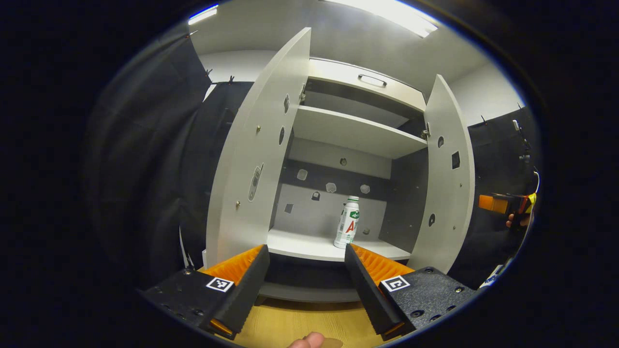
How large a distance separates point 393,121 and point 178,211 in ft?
4.14

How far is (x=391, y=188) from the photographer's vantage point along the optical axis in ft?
2.16

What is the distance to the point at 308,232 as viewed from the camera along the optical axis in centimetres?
65.1

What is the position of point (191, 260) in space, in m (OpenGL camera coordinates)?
(-0.752, -0.610, -0.633)

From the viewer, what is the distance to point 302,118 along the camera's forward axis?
0.48 m

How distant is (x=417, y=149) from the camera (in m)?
0.50

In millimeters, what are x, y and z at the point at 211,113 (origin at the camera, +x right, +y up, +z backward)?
(-653, 487, -814)

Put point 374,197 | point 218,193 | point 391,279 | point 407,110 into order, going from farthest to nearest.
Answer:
1. point 374,197
2. point 407,110
3. point 218,193
4. point 391,279

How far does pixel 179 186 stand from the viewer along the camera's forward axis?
65.6 centimetres

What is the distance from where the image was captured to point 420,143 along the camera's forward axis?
0.45m

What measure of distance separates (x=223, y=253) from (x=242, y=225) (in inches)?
2.24

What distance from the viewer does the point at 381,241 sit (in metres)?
0.59

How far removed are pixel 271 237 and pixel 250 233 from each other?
29.0 centimetres

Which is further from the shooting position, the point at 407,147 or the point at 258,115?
the point at 407,147

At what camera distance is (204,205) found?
0.75m

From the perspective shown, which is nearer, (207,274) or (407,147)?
(207,274)

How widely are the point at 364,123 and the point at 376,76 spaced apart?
29.8 cm

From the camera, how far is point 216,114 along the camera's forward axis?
83.9 centimetres

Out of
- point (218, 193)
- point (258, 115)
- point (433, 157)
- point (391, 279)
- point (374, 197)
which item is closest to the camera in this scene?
point (391, 279)

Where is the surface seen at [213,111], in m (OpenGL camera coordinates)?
(-0.645, 0.502, -0.823)

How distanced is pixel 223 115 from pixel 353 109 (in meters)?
0.83

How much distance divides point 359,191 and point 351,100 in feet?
1.50

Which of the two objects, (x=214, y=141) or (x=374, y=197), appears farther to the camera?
(x=214, y=141)
